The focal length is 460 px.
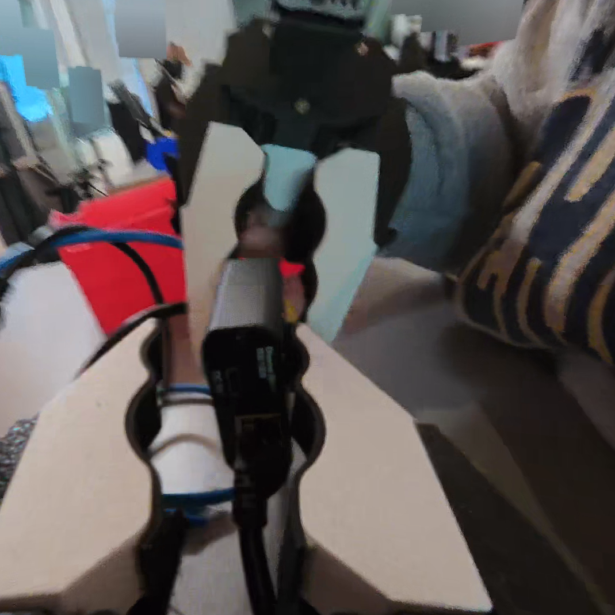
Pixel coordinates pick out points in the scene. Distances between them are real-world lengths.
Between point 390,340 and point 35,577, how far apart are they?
1.086 feet

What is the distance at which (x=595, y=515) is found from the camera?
210 mm

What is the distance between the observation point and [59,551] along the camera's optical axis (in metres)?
0.057

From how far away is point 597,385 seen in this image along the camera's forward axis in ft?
0.811

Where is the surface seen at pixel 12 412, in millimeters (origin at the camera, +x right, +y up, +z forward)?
(-245, -87, 337)

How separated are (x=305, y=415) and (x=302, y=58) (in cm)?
17.4

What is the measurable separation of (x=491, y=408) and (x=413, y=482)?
0.221m

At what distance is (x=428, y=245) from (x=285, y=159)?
0.153m

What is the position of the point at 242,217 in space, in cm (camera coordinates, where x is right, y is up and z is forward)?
(-3.0, 3.6, 19.9)

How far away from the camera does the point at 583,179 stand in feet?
0.713

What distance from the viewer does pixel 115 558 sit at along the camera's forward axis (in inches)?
2.29

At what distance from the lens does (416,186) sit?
12.59 inches

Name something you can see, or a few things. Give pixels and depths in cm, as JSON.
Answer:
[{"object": "switch", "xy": [245, 356], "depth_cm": 12.0}]

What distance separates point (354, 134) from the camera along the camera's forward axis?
0.215 metres

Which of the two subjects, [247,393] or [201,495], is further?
[201,495]

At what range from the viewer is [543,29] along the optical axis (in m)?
0.349
